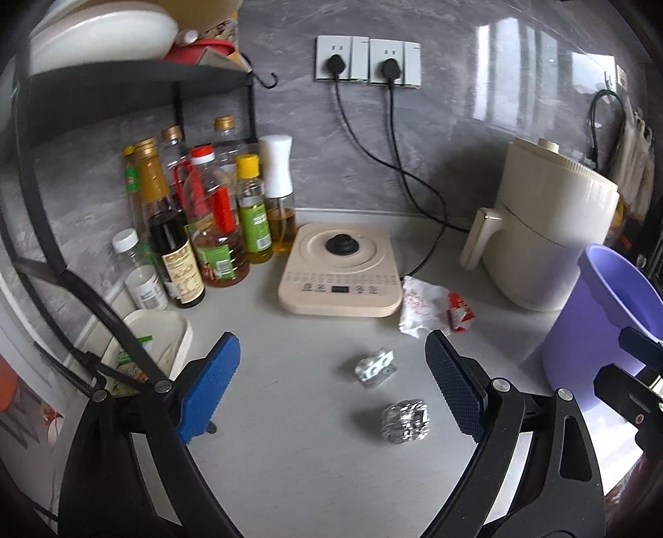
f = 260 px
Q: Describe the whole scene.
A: A kitchen counter against a grey marbled wall holds a group of bottles, a flat beige appliance with a black knob, a cream-coloured appliance with a handle and a purple bin. Two small silvery objects and a crumpled white and red wrapper lie on the open part of the counter. Black gripper parts reach in from the bottom, and a dark metal shelf stands on the left.
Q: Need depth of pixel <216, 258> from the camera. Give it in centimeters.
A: Approximately 34.5cm
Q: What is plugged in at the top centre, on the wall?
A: Two black plugs with black cords are in the white wall sockets.
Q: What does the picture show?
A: It shows a robot or hand-held gripper over a light kitchen counter with bottles, appliances and a few small silvery items.
